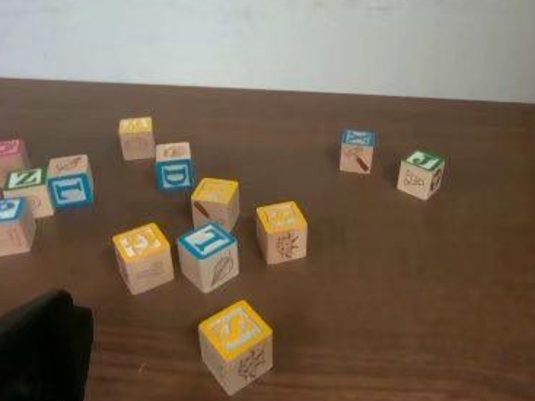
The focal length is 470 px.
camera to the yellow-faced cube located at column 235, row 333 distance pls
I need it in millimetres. 257
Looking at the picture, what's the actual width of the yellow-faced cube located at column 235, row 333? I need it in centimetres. 4.0
